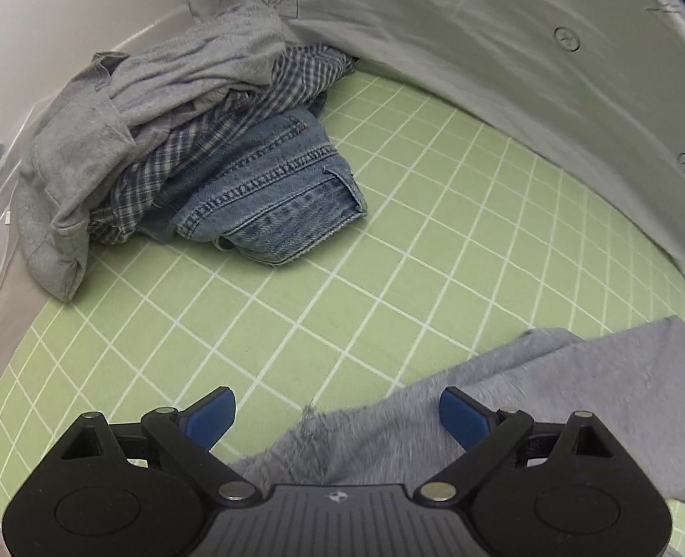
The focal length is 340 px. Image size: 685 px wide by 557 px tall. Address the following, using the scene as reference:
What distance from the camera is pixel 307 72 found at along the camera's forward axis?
30.1cm

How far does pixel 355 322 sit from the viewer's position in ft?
0.770

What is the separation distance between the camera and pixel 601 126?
0.912 ft

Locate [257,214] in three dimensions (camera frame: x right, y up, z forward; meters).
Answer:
(-0.059, 0.045, 0.230)

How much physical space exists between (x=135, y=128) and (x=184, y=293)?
13.2 centimetres

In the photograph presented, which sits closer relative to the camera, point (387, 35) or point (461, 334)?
point (461, 334)

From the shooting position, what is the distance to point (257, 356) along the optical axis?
0.219 meters

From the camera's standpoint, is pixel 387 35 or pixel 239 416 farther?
pixel 387 35

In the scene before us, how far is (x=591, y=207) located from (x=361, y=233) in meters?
0.287

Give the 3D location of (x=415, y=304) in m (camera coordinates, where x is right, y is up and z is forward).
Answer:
(0.053, -0.018, 0.244)

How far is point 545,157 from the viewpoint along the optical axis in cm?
35.4

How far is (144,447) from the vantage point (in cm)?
7.7

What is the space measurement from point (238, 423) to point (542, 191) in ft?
1.199

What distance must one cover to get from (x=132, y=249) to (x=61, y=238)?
0.259ft

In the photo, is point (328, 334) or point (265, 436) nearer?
point (265, 436)

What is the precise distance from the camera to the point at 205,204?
23.5cm

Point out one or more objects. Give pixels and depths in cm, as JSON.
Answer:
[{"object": "green grid-lined mat", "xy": [383, 261], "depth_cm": 26.1}, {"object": "grey garment", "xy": [123, 115], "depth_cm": 18.9}, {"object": "checked shirt", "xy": [228, 129], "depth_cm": 24.6}]

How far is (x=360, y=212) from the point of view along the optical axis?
26.0 cm
